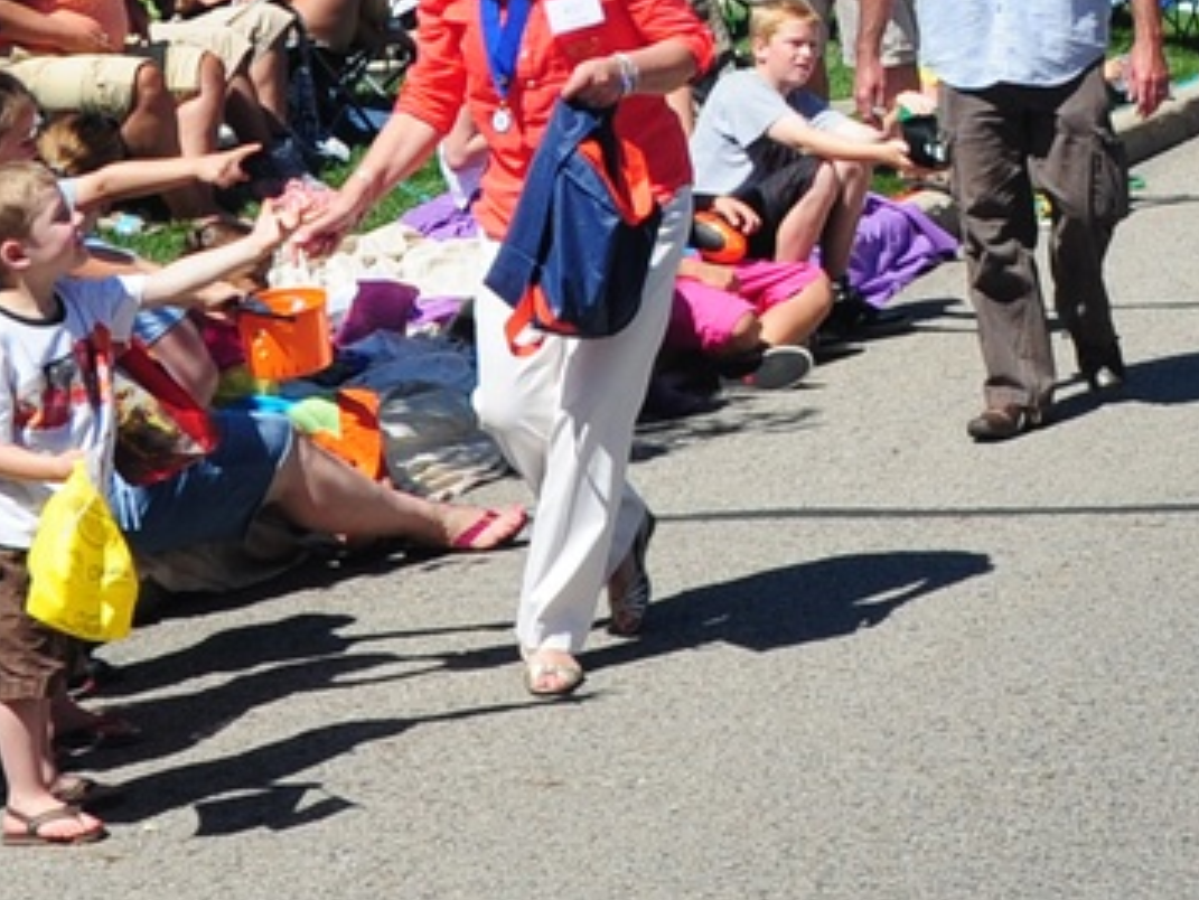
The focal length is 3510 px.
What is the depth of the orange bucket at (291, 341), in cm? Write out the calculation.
Endpoints: (282, 287), (282, 383)
Actual size ≈ 24.4 cm
Apparent size = 383 − 287 = 96 px
Distance = focal length × actual size ÷ apparent size = 3510 × 24.4 ÷ 96 = 892.1 cm
